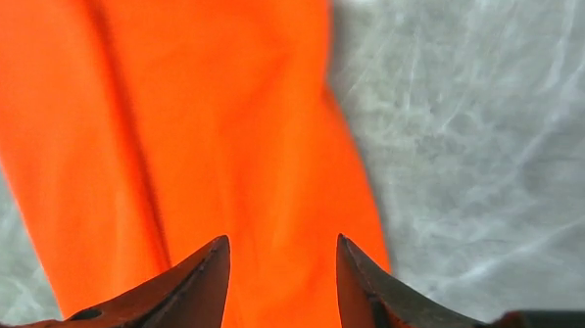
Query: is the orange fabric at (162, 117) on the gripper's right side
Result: no
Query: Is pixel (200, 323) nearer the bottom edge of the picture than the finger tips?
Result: yes
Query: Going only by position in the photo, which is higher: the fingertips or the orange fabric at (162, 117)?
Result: the orange fabric at (162, 117)
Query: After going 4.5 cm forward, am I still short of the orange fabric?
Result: yes
